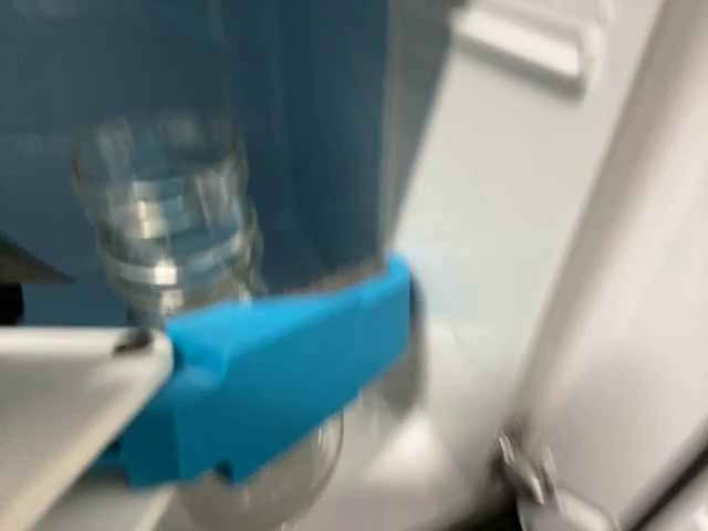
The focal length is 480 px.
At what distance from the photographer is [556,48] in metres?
0.092

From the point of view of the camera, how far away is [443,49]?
0.119 metres

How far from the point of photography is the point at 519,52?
0.100m

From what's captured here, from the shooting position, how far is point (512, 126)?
4.25 inches

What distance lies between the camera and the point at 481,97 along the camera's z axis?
0.113 meters

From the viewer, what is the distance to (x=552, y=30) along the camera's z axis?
0.092 metres

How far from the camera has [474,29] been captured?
0.355 ft

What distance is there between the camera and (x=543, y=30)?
0.306 feet

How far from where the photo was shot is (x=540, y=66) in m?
0.097
